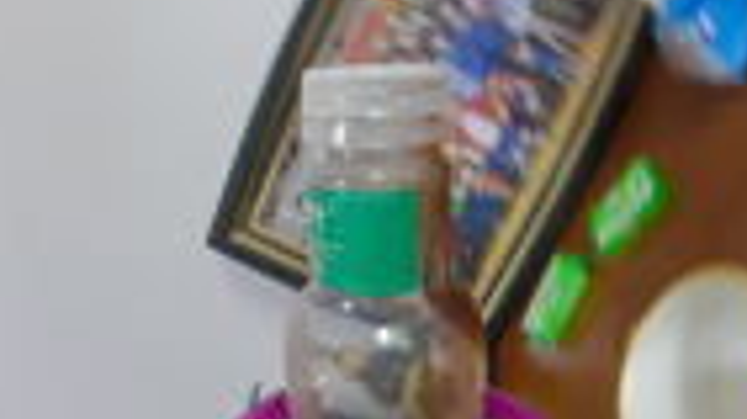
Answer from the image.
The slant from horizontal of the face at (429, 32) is 79°.
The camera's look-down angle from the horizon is 11°.
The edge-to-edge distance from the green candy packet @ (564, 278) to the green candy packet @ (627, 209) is 1.4 inches.
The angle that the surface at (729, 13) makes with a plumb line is 31°.
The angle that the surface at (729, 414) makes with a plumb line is 61°.
